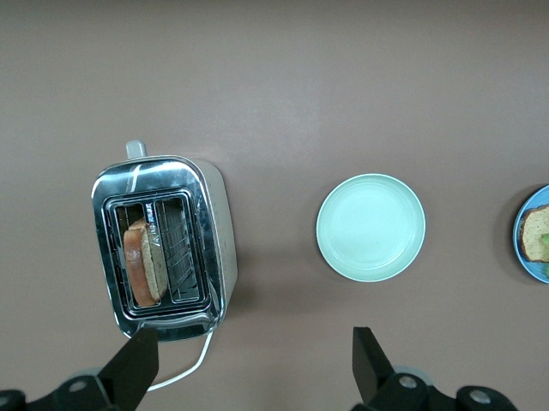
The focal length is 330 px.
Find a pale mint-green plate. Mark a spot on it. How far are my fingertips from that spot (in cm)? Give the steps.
Where the fingertips would meet: at (256, 334), depth ≈ 16.4 cm
Pale mint-green plate: at (371, 223), depth ≈ 61.1 cm
Ahead = object depth − fingertip depth = 61.1 − 16.4 = 44.7 cm
Right of the fingertips ≈ 18.3 cm
Down from the fingertips ≈ -3.7 cm
Distance = √(ahead² + right² + down²) = √(44.7² + 18.3² + (-3.7)²) = 48.4 cm
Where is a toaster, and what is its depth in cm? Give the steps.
Location: (174, 193)
Edge pixels: (153, 155), (180, 339)
Apparent span = √((180 − 153)² + (339 − 155)²) = 186 px
True span ≈ 24.7 cm
Depth = focal length × true span ÷ apparent span = 330 × 24.7 ÷ 186 = 43.8 cm
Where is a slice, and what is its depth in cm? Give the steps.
Location: (146, 265)
Edge pixels: (136, 221), (153, 304)
Apparent span = √((153 − 136)² + (304 − 221)²) = 85 px
True span ≈ 10.6 cm
Depth = focal length × true span ÷ apparent span = 330 × 10.6 ÷ 85 = 41.2 cm
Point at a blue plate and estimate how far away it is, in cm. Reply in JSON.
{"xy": [534, 201], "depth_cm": 60.3}
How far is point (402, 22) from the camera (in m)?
0.579
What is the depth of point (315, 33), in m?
0.579
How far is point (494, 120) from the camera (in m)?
0.601
